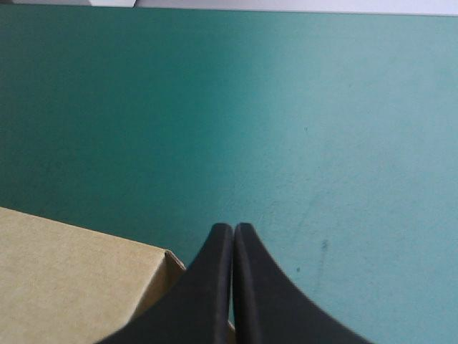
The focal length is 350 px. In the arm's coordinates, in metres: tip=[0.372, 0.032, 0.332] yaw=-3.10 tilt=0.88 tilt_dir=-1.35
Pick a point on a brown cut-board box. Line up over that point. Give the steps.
Brown cut-board box: pixel (75, 283)
Spot straight below the gripper: (282, 314)
Gap right in the image ~ -0.099 m
Gap up in the image ~ 0.000 m
Image right, in the arm's axes = (cos(yaw), sin(yaw)) = (cos(-3.10), sin(-3.10)) = (-0.999, -0.042)
Image up, in the arm's axes = (-sin(yaw), cos(yaw)) = (0.042, -0.999)
Move = gap right * image right + gap up * image up = -0.099 * (-0.999, -0.042) + 0.000 * (0.042, -0.999) = (0.099, 0.004) m
Goal = tip + move = (0.372, 0.032) + (0.099, 0.004) = (0.471, 0.036) m
Length of the move = sqrt(0.099**2 + 0.004**2) = 0.099 m
Already lined up (within 0.02 m)? 0.099 >= 0.02, so no
